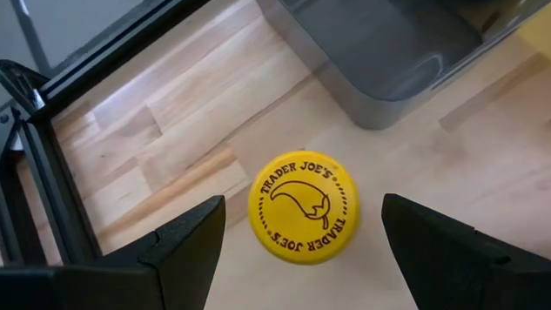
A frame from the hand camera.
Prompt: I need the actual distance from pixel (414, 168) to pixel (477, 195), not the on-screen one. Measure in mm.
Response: About 46 mm

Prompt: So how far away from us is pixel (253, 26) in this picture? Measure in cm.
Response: About 27.1 cm

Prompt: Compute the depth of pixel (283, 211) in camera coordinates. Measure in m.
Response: About 0.119 m

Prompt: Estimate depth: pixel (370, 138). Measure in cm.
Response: About 22.6 cm

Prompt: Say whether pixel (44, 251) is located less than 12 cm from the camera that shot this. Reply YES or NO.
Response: NO

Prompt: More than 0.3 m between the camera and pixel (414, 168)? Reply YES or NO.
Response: NO

